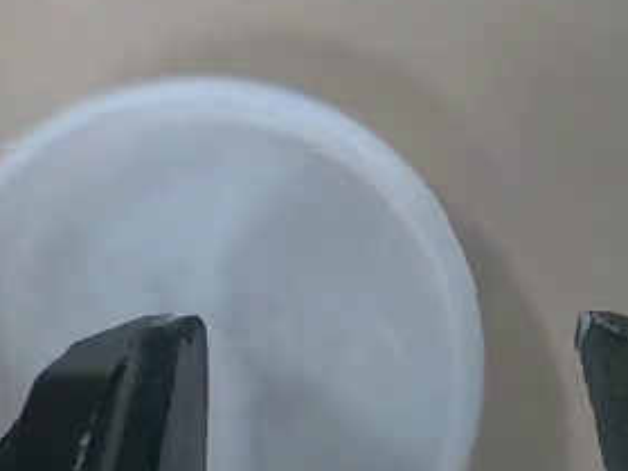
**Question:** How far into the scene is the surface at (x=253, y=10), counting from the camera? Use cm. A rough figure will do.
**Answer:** 11 cm

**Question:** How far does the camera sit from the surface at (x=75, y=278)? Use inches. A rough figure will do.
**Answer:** 4 in

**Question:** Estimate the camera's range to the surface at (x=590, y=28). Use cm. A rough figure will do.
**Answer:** 11 cm

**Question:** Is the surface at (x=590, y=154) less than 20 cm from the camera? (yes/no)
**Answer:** yes

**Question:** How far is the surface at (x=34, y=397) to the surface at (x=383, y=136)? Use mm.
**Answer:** 51 mm

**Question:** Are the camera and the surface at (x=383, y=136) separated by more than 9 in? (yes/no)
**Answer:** no

